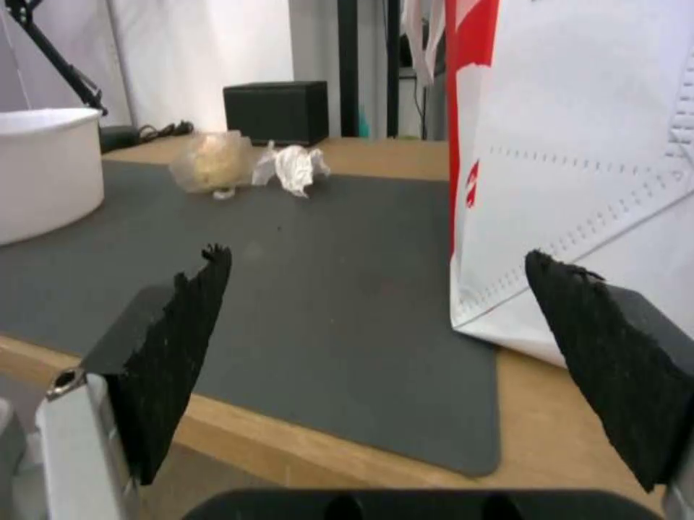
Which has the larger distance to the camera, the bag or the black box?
the black box
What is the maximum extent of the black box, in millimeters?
approx. 224 millimetres
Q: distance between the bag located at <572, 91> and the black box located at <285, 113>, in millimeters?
approx. 631 millimetres
